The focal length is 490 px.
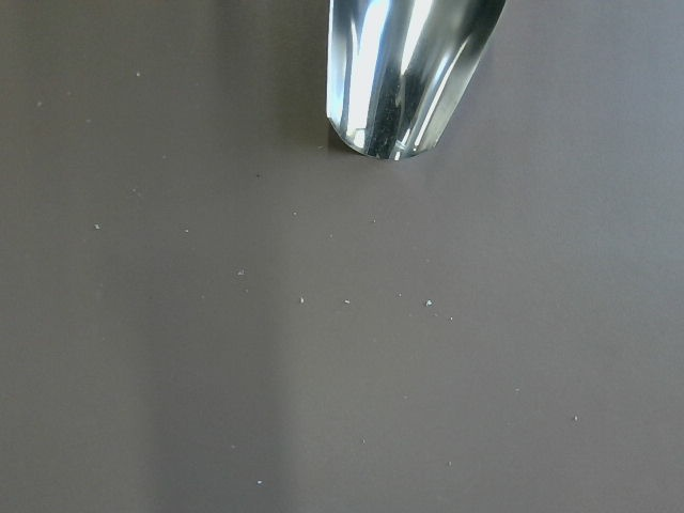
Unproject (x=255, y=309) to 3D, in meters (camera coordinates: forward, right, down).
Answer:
(0.316, -0.056, 0.035)

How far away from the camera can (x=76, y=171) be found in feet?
1.02

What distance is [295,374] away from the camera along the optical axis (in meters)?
0.32

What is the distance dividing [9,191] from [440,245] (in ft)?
0.90

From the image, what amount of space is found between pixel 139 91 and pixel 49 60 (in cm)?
5.9

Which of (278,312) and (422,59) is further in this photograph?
(278,312)

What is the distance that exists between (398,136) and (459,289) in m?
0.10

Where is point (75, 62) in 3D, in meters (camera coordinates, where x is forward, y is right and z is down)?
(0.308, -0.167, -0.120)

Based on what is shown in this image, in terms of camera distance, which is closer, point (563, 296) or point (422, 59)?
point (422, 59)

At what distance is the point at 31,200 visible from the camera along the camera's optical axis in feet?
1.02

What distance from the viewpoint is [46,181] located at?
0.31 metres

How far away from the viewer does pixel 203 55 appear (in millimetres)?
308

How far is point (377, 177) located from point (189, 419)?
0.20 meters

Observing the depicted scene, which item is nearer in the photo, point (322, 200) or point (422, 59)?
point (422, 59)

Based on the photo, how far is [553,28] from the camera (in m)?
0.31

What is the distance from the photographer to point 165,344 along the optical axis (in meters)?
0.32

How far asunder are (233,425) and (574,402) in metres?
0.22

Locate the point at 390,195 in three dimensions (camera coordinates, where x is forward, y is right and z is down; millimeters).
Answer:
(312, 30, -38)

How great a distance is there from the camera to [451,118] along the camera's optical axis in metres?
0.31

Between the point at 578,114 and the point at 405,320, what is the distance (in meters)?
0.17

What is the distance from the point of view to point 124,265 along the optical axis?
31.4 centimetres
